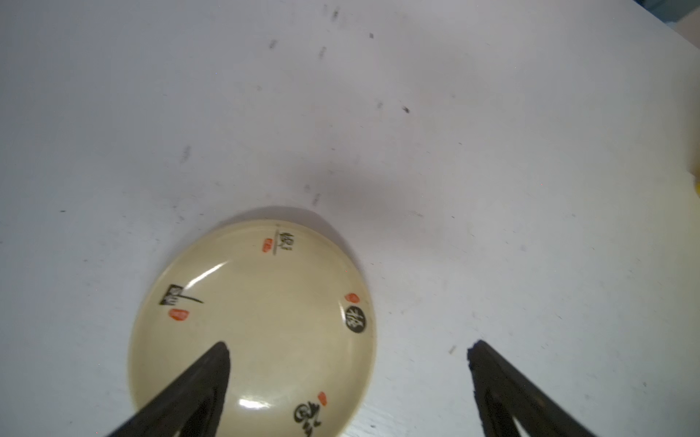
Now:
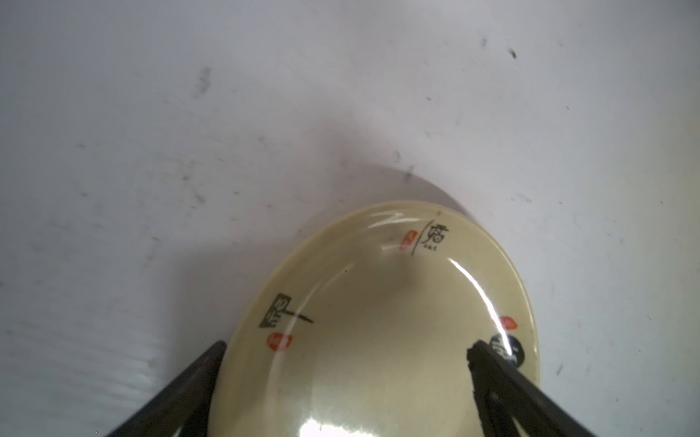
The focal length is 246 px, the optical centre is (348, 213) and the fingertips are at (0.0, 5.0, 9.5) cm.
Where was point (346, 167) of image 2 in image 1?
[270, 197]
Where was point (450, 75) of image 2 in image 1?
[351, 131]
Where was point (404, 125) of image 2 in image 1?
[313, 167]
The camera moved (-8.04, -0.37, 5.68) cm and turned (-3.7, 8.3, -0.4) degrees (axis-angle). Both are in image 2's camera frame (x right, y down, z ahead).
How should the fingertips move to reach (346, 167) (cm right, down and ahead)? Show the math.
In image 1: (270, 197)
Lens distortion: small
Corrected for the turn = (270, 197) rotated by (3.7, -8.3, 0.4) degrees = (228, 179)
Parallax in x = 228 - 346 = -118 px
Pixels from centre = 228 - 348 = -120 px
Depth = (focal length * move right - pixels from centre * move ahead) / parallax = (246 * (-8.04) - (-120) * 5.68) / (-118) = (-1977.84 - (-681.6)) / (-118) = -1296.24 / (-118) = 11.0 cm
Right of the camera ≈ -0.1 cm
Down from the camera ≈ -1.9 cm
From the fingertips = (right, down, depth) - fingertips = (-0.1, -1.9, 11.0) - (0.0, 5.0, 9.5) = (-0.1, -6.9, 1.5) cm
Would closing now pinch that exact spot? no
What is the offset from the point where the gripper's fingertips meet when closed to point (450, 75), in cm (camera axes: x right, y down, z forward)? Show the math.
In image 1: (351, 131)
Lens distortion: small
Corrected for the turn = (351, 131) rotated by (3.7, -8.3, 0.4) degrees = (315, 112)
Parallax in x = 315 - 450 = -135 px
Pixels from centre = 315 - 348 = -33 px
Depth = (focal length * move right - pixels from centre * move ahead) / parallax = (246 * (-8.04) - (-33) * 5.68) / (-135) = (-1977.84 - (-187.44)) / (-135) = -1790.4 / (-135) = 13.3 cm
Right of the camera ≈ 5.5 cm
Down from the camera ≈ -7.0 cm
From the fingertips = (right, down, depth) - fingertips = (5.5, -7.0, 13.3) - (0.0, 5.0, 9.5) = (5.5, -12.0, 3.8) cm
Would closing now pinch that exact spot? no
